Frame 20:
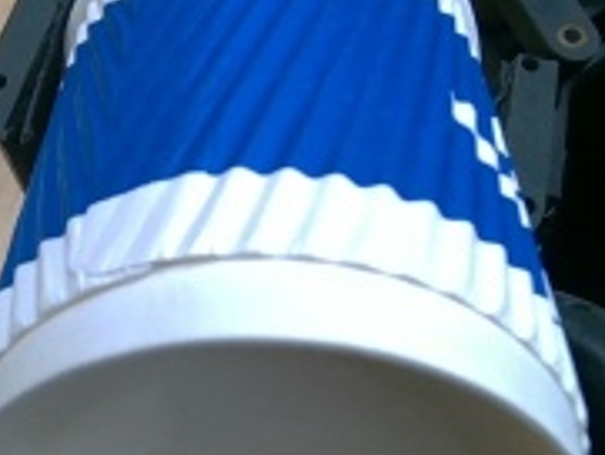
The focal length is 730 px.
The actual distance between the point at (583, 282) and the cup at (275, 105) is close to 44.8 cm.
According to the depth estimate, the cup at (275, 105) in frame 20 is 6.8 cm from the camera.
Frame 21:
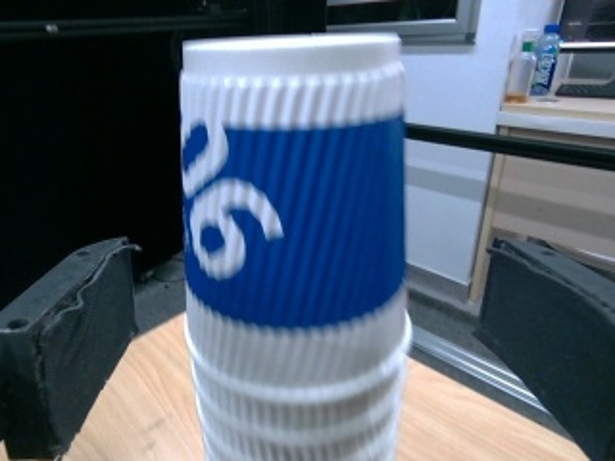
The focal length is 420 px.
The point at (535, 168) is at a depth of 137.0 cm.
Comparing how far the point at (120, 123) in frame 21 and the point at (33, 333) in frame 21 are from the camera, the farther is the point at (120, 123) in frame 21.
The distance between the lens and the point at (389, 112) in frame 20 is 7.3 cm.
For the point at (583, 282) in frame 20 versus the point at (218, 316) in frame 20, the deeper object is the point at (583, 282) in frame 20.
